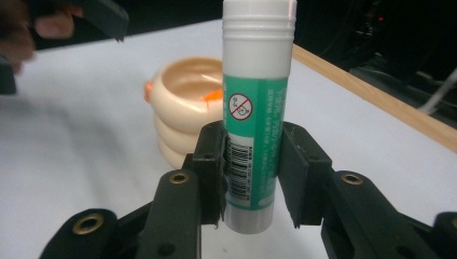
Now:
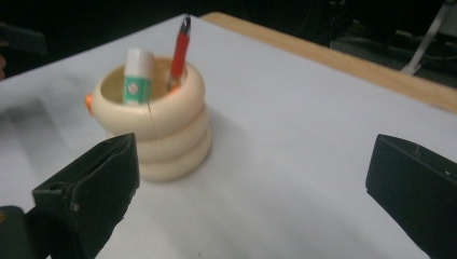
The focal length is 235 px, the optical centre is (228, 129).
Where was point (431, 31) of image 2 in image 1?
[452, 79]
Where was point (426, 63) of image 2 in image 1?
[442, 108]
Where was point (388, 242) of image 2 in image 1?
out of view
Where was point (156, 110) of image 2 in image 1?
[212, 110]
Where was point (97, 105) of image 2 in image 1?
[157, 93]
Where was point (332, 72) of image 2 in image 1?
[361, 102]
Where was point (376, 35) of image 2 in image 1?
[397, 71]
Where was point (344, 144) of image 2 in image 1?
[367, 172]
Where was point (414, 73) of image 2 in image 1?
[428, 116]
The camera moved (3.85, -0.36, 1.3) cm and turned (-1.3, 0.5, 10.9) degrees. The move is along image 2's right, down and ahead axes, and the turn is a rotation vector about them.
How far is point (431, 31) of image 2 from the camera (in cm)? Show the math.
In image 1: (452, 79)
Lens distortion: small
With the camera's turn undone = (452, 79) rotated by (1.3, -0.5, -10.9) degrees = (436, 33)
Disparity in x = 436 - 431 = 5 px, too small to triangulate
Depth by eye ≈ 125.7 cm
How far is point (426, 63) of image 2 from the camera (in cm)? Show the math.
In image 1: (442, 108)
Lens distortion: small
With the camera's turn undone = (442, 108) rotated by (1.3, -0.5, -10.9) degrees = (431, 63)
Disparity in x = 431 - 426 = 5 px, too small to triangulate
Depth by eye ≈ 147.5 cm
